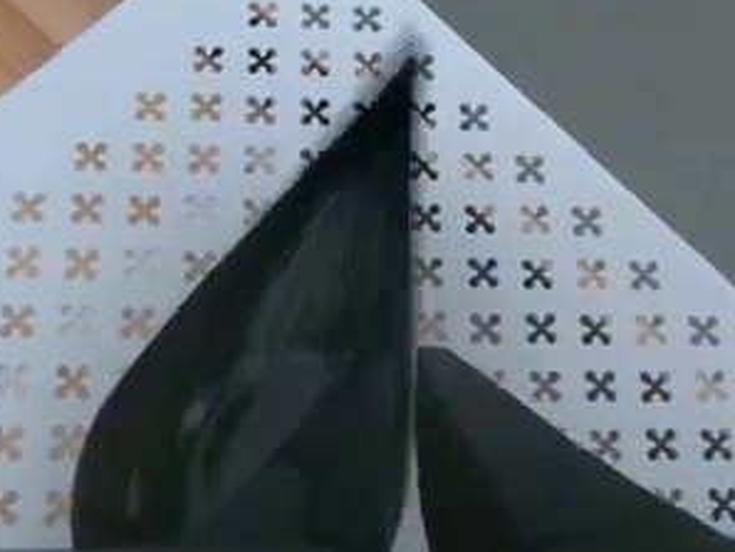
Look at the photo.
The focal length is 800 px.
### Distance of the teardrop plate at 293,340 from camera < 90 mm? Return a boolean.
false

### What's farther from the viewpoint: the spot at 706,125 or the spot at 270,58? Use a full sentence.
Measured from the camera, the farther of the spot at 706,125 and the spot at 270,58 is the spot at 706,125.

### distance from camera to the spot at 251,243 (millimetres)? Use a full sentence.
From where the picture was taken, the spot at 251,243 is about 156 mm away.

### If I'm looking through this camera, how far away is the spot at 90,419 (millimetres)? Use a full sentence.
The spot at 90,419 appears at a camera distance of 149 mm.

### Could you tell me how far apart the spot at 706,125 and the spot at 246,439 really are (millimetres)? Use a full sentence.
The real-world distance between the spot at 706,125 and the spot at 246,439 is approximately 1307 mm.

### How far into the scene is the spot at 246,439, counting from the camera (millimetres)? Use a full sentence.
The camera is separated from the spot at 246,439 by 135 mm.

### Who's closer to the camera, the spot at 117,456 or the spot at 709,209? Use a full sentence.
Measured from the camera, the closer of the spot at 117,456 and the spot at 709,209 is the spot at 117,456.

